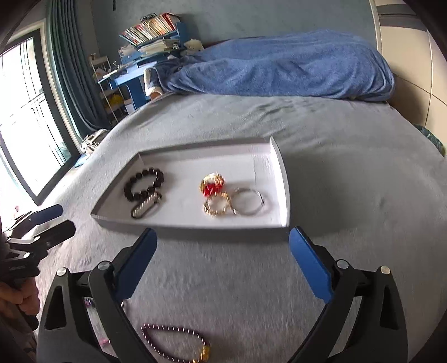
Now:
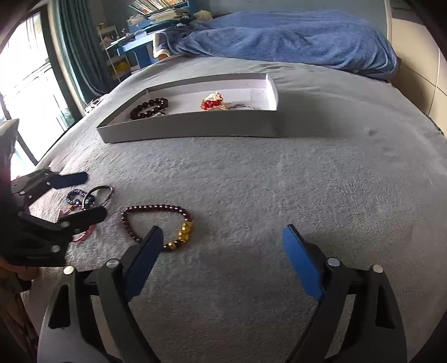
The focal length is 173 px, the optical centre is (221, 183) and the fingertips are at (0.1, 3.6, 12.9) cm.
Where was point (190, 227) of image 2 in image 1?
[209, 349]
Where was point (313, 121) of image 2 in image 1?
[326, 209]
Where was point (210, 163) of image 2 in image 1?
[220, 282]
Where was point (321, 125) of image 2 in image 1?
[334, 214]
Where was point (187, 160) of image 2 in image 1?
[196, 278]
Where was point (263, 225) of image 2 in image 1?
[272, 344]
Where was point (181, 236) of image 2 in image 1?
[202, 357]
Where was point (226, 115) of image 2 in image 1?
[232, 231]
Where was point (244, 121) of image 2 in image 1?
[253, 235]
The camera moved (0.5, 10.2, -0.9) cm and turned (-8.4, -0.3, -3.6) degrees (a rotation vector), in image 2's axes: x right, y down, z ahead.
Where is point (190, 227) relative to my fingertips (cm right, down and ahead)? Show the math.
Same point in image 1: (209, 349)
Lens distortion: too large to triangulate
Estimated depth ≈ 13.4 cm
Right of the camera ≈ -2.5 cm
Down from the camera ≈ 3.6 cm
From the fingertips = (right, down, depth) − fingertips = (-2.5, 3.6, 13.4) − (0.1, 3.6, 12.9) = (-2.6, 0.0, 0.5) cm
Between the fingers? maybe
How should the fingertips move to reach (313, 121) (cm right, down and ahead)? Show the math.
Same point in image 1: (326, 209)
Lens distortion: too large to triangulate
Estimated depth ≈ 22.0 cm
Right of the camera ≈ 13.7 cm
Down from the camera ≈ -9.2 cm
From the fingertips = (right, down, depth) − fingertips = (13.7, -9.2, 22.0) − (0.1, 3.6, 12.9) = (13.6, -12.8, 9.1) cm
Between the fingers? no
